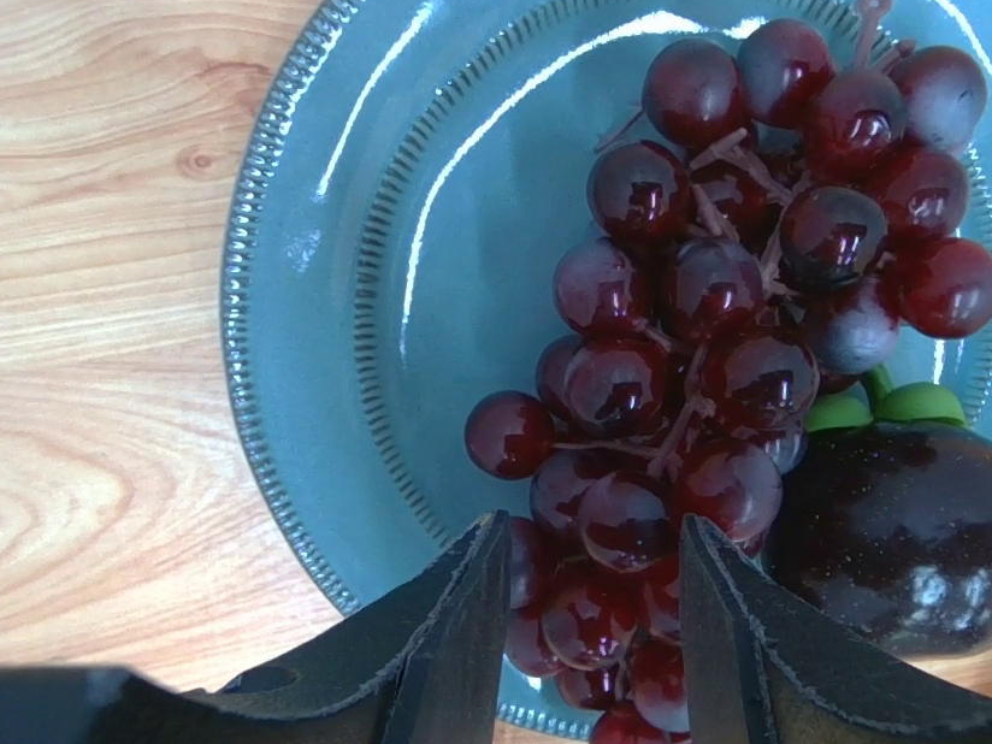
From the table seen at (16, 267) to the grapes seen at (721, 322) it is 6 in.
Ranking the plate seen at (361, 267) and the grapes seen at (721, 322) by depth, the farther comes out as the plate.
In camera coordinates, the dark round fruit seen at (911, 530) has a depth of 6 in.
